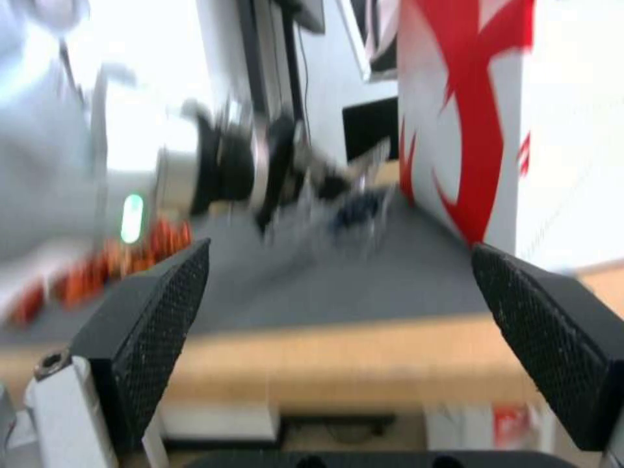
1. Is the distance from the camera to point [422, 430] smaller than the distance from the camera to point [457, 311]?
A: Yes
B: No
B: No
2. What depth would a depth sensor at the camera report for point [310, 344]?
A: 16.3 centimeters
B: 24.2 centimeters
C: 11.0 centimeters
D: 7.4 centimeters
B: 24.2 centimeters
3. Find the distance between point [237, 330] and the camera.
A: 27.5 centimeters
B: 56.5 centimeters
A: 27.5 centimeters
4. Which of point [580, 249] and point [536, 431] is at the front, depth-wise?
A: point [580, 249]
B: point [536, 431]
A: point [580, 249]
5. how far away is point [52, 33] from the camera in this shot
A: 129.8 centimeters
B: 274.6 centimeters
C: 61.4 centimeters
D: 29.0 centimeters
C: 61.4 centimeters
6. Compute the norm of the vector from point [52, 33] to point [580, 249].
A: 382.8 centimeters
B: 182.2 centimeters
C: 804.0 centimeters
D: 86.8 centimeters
D: 86.8 centimeters
